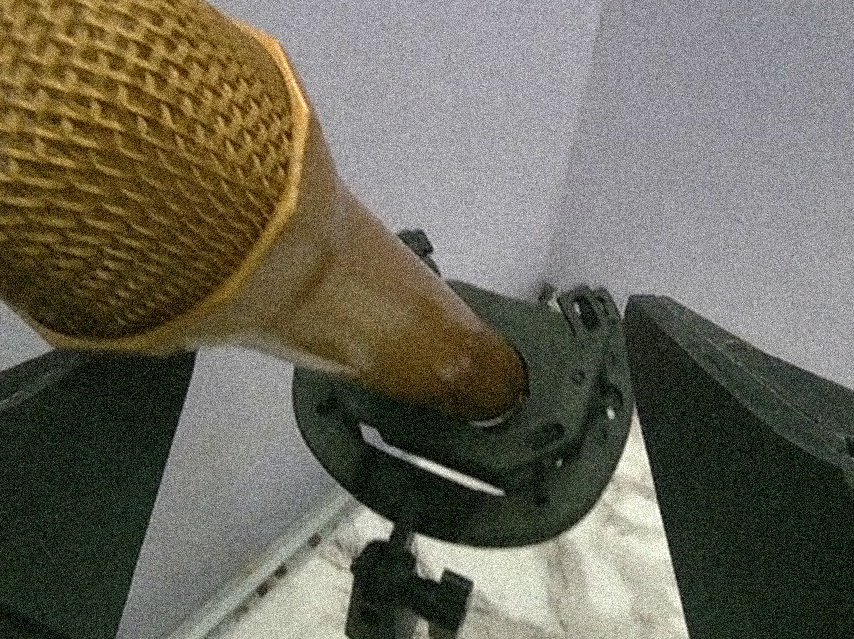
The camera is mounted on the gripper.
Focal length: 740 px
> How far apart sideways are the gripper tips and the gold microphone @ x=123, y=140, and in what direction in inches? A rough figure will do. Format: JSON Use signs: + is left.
{"left_in": 1}
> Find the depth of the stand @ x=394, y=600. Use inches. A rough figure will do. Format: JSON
{"result_in": 8}
